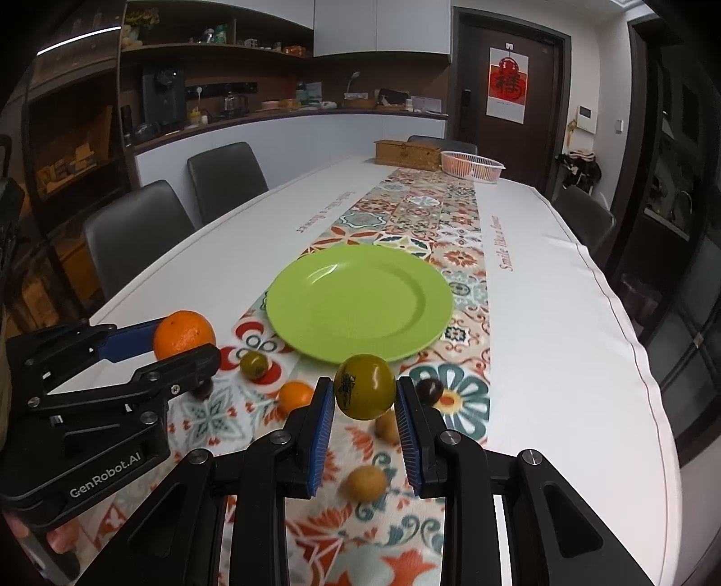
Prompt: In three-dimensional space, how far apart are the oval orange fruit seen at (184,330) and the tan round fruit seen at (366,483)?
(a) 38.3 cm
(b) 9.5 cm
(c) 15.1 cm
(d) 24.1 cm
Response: (c)

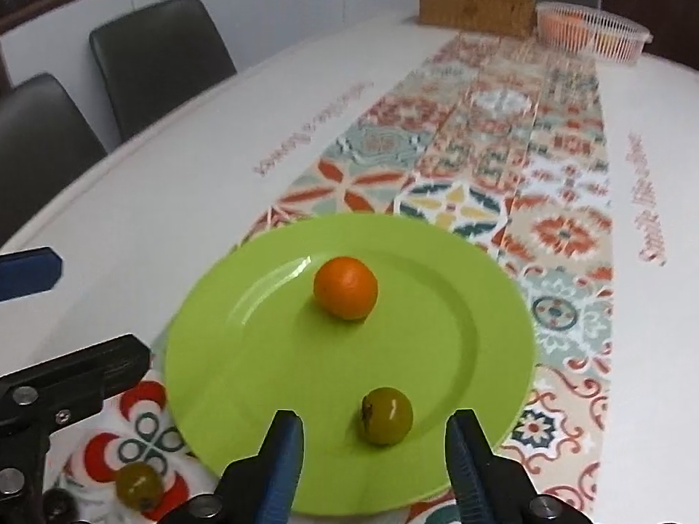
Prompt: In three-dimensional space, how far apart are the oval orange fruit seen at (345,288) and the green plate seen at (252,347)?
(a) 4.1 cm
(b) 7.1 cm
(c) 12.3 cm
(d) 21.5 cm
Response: (b)

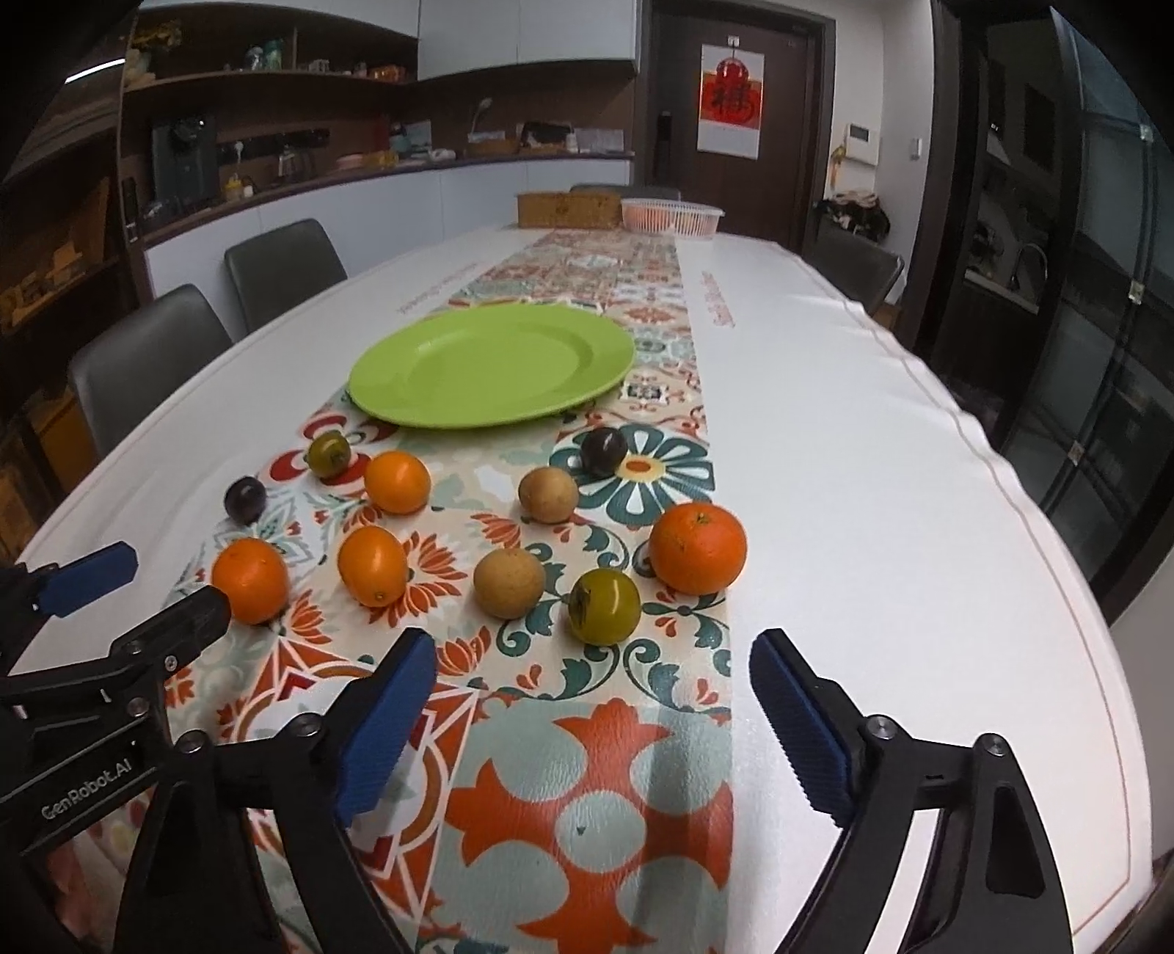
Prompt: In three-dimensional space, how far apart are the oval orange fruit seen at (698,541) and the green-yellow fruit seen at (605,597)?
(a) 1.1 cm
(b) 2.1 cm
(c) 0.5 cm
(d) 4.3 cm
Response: (d)

